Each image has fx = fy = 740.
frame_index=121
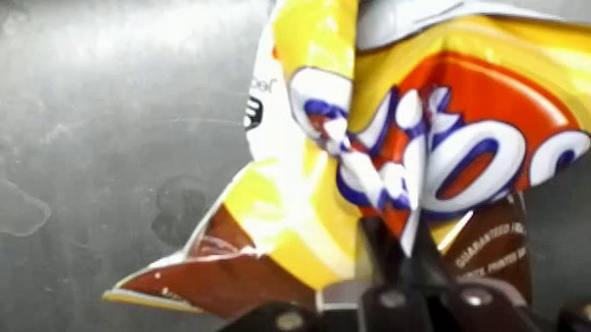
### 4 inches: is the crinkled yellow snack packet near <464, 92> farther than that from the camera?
yes

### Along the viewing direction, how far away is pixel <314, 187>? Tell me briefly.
Roughly 6.4 inches from the viewpoint.

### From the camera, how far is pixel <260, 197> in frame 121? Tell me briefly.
Looks like 6.6 inches.

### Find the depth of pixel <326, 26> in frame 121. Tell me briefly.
6.1 inches or so.

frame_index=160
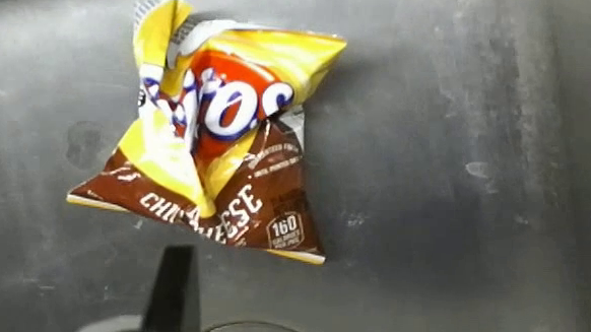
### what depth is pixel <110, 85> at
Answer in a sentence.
I'd estimate 14.4 inches.

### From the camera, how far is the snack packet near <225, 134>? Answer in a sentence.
It's about 12.5 inches away.

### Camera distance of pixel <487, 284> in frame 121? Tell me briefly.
Looks like 5.2 inches.

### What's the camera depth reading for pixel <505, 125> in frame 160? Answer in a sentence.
That's 13.9 inches.

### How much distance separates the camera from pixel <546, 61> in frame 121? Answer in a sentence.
It's about 6.1 inches away.

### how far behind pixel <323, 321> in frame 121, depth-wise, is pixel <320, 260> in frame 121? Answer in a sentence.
Pixel <320, 260> in frame 121 is 1.7 inches farther back.

